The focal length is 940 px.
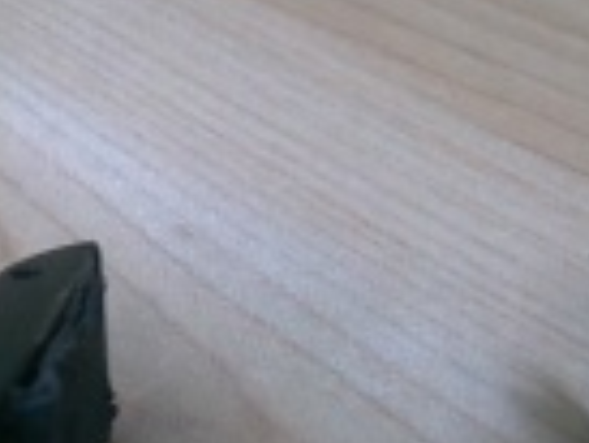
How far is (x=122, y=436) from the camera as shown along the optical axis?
0.363 feet

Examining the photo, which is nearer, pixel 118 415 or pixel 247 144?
pixel 118 415

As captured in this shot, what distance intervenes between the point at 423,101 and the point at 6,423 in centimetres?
8.8

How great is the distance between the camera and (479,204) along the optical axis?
0.129 metres

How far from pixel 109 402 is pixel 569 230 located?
0.214 ft

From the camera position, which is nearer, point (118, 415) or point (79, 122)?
point (118, 415)

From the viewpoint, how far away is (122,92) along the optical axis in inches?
5.38

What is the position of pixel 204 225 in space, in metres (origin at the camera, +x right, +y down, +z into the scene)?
(-0.012, 0.001, 0.125)

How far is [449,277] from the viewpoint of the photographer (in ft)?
0.404

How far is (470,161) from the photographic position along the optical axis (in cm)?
13.3

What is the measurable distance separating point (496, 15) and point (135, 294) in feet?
0.237

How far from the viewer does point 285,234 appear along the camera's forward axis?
12.5cm

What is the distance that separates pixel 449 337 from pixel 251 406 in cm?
2.7

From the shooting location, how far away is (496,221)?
0.419ft

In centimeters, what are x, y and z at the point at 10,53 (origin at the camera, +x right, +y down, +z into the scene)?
(-4.3, -2.5, 14.0)

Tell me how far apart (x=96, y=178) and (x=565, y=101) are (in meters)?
0.069

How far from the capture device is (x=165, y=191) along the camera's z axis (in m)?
0.128

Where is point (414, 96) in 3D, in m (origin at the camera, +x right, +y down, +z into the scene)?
(0.018, -0.018, 0.138)

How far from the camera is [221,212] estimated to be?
0.415 feet

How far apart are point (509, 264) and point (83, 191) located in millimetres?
58
